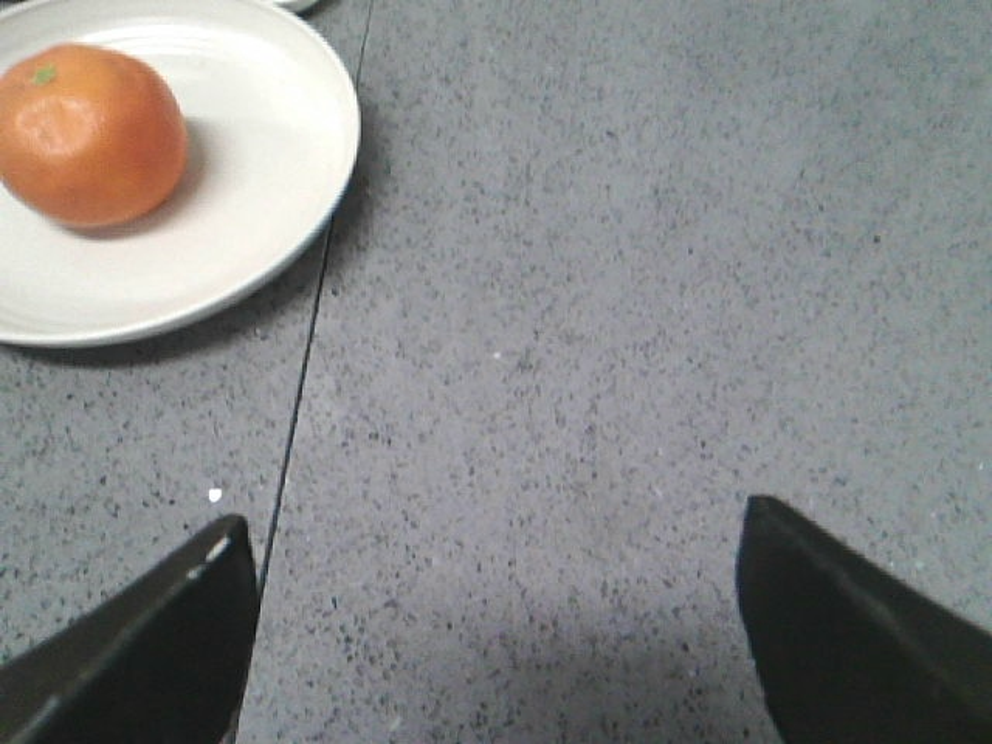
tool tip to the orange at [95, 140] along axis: 19.2cm
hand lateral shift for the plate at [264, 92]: 10.6cm to the left
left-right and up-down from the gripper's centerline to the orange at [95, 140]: 14.5cm to the left / 4.6cm up
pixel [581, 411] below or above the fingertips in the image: above
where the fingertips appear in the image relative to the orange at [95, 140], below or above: below
